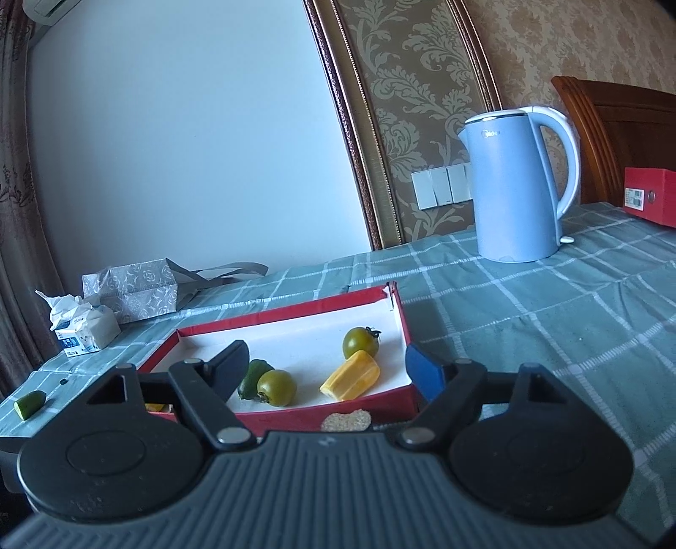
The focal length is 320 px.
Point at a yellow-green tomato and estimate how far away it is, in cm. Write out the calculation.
Position in the image: (275, 387)
Edge pixels: (258, 381), (295, 393)
Size in the image = √((295 - 258)² + (393 - 381)²) = 39 px
True size ≈ 3.4 cm
Distance = focal length · true size / size in the image = 320 · 3.4 / 39 = 27.9 cm
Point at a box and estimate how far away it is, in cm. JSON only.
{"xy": [80, 336], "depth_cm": 49.4}
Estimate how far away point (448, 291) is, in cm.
40.5
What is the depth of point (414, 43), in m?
0.604
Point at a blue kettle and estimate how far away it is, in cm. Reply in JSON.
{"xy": [519, 210], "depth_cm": 40.2}
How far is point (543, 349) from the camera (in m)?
0.229
